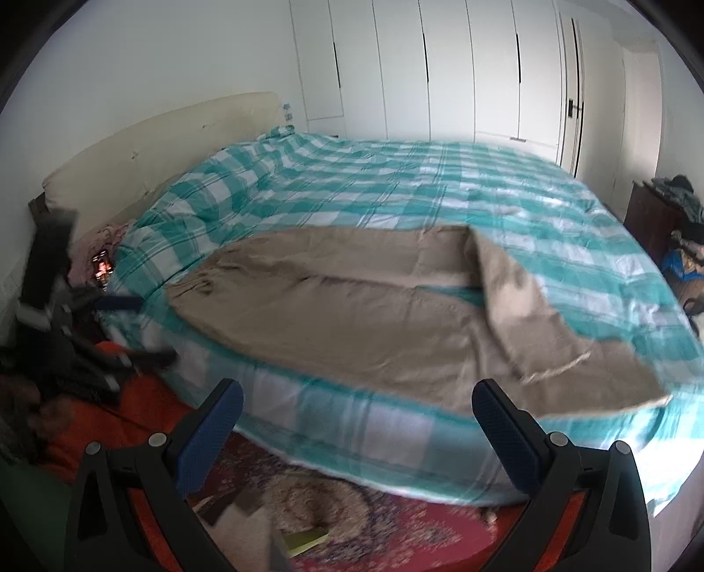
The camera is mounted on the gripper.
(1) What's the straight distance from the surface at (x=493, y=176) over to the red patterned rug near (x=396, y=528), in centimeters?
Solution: Approximately 123.2 centimeters.
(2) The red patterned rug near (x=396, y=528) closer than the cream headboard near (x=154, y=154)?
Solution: Yes.
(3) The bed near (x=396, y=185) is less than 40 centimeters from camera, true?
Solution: No.
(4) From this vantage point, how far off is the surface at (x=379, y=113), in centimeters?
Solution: Approximately 196.0 centimeters.
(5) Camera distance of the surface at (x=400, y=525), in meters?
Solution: Approximately 0.509 meters.
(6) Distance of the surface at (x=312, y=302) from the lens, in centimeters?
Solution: Approximately 46.4 centimeters.
